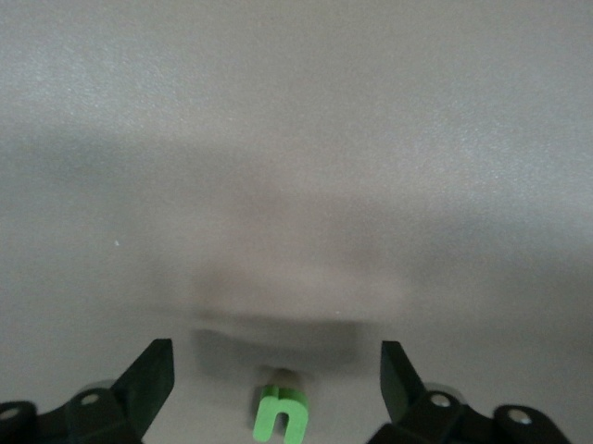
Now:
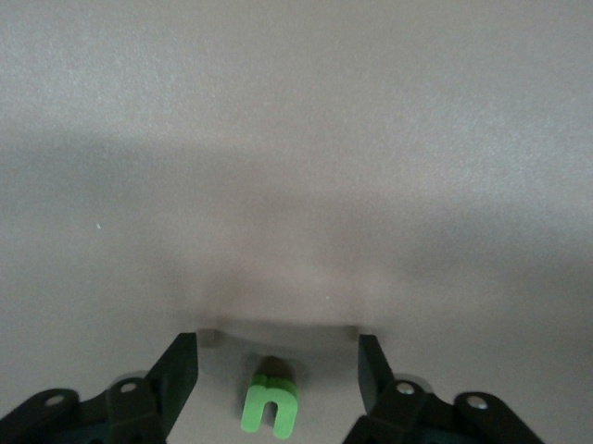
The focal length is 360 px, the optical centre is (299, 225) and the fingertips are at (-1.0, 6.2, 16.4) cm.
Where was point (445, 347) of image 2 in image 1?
[454, 349]
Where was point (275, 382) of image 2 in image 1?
[286, 393]
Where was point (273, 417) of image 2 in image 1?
[284, 427]
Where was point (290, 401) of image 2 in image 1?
[301, 412]
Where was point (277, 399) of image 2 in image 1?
[288, 409]
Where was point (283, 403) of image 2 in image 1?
[295, 414]
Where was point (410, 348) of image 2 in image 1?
[414, 348]
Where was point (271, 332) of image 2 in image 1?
[276, 334]
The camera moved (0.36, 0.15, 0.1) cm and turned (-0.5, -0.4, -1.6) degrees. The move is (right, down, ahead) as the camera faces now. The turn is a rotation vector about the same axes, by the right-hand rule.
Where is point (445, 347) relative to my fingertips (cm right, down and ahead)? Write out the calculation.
In image 1: (454, 349)
Lens distortion: small
With the camera's turn undone = (454, 349) rotated by (0.5, 0.4, 1.6) degrees = (453, 350)
Parallax in x = 453 − 445 = 8 px, too small to triangulate
Depth by eye ≈ 15.5 cm
Right of the camera = (x − centre x) × depth / focal length = (445 − 299) × 15.5 / 360 = 6.3 cm
Down from the camera = (y − centre y) × depth / focal length = (347 − 225) × 15.5 / 360 = 5.3 cm
Offset = (right, down, depth) − fingertips = (6.3, 5.3, 15.5) − (-1.0, 6.2, 16.4) = (7.3, -0.9, -0.9) cm
If I closed now, would that point be between the fingertips? no
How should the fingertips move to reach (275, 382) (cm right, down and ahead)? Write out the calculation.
In image 1: (286, 393)
Lens distortion: small
With the camera's turn undone = (286, 393) rotated by (0.5, 0.4, 1.6) degrees = (284, 389)
Parallax in x = 284 − 275 = 9 px, too small to triangulate
Depth by eye ≈ 15.4 cm
Right of the camera = (x − centre x) × depth / focal length = (275 − 299) × 15.4 / 360 = -1.0 cm
Down from the camera = (y − centre y) × depth / focal length = (382 − 225) × 15.4 / 360 = 6.7 cm
Offset = (right, down, depth) − fingertips = (-1.0, 6.7, 15.4) − (-1.0, 6.2, 16.4) = (0.0, 0.5, -1.0) cm
If I closed now, would that point be between the fingertips? yes
